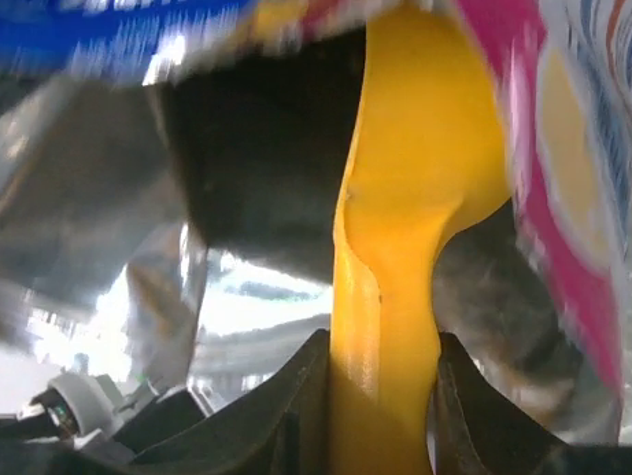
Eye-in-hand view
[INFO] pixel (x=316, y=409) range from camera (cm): 10.2
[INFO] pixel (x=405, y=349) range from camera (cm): 11.7
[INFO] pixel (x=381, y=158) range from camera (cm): 12.8
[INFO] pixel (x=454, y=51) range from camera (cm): 12.8
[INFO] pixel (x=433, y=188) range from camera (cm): 12.7
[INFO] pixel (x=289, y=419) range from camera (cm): 8.7
